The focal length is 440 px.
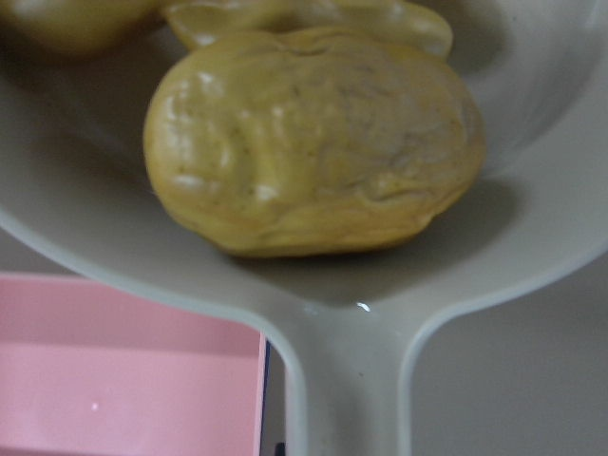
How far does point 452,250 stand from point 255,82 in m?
0.072

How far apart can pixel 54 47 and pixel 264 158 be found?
0.085 m

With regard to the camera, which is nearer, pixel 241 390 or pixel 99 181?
pixel 99 181

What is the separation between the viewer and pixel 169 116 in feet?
0.317

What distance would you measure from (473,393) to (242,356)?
21.3cm

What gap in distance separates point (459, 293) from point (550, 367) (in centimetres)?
36.2

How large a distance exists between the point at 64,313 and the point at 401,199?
39.9 cm

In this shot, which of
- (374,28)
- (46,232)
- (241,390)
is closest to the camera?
(46,232)

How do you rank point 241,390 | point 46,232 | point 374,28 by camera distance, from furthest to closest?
point 241,390 > point 374,28 > point 46,232

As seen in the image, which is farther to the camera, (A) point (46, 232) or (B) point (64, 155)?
(B) point (64, 155)

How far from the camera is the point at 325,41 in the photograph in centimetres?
10.6

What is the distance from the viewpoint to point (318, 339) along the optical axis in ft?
0.337

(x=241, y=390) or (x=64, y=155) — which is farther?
(x=241, y=390)

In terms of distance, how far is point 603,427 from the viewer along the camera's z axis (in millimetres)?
398

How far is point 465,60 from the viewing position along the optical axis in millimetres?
160

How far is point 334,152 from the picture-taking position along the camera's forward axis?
0.322 feet

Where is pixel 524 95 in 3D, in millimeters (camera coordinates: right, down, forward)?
(80, -49, 160)

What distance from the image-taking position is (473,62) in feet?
0.527

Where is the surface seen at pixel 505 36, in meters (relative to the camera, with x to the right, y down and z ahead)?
(0.073, -0.070, 0.160)

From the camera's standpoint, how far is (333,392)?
0.098m

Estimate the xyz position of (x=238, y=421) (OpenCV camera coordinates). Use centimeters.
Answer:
(-5.9, 17.2, 39.9)

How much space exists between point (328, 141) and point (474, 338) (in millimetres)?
364

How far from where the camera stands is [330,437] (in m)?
0.094
